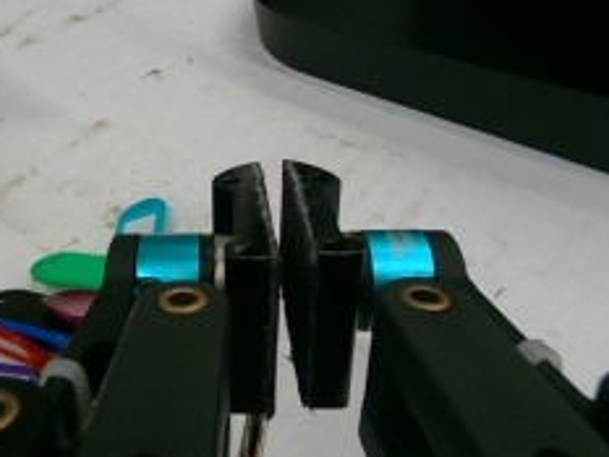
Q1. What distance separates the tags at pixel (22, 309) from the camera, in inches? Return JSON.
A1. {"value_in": 7.4}

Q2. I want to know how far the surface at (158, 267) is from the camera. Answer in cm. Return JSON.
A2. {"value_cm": 8.1}

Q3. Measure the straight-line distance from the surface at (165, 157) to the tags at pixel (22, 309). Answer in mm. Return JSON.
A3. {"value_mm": 102}

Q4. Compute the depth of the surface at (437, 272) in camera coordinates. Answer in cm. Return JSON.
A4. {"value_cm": 8.4}

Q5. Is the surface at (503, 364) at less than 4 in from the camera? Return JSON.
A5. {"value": true}

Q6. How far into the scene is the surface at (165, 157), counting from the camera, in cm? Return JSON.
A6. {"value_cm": 26.0}

